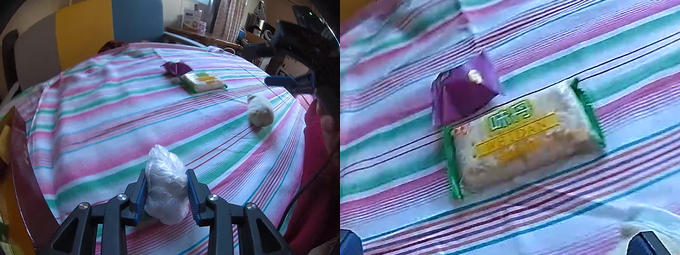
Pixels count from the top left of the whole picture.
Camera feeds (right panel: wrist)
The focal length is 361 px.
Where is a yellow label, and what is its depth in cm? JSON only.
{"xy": [524, 135], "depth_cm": 23.5}
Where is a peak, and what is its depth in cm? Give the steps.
Position in the image: (466, 92)
Endpoints: (432, 108), (496, 73)
Span in the image = sqrt((496 - 432)**2 + (108 - 73)**2) = 73 px
Actual span ~ 5.7 cm
Distance = focal length * actual span / span in the image = 361 * 5.7 / 73 = 28.2 cm
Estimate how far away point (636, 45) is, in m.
0.267
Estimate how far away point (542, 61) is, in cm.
29.5
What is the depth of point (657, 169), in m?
0.205
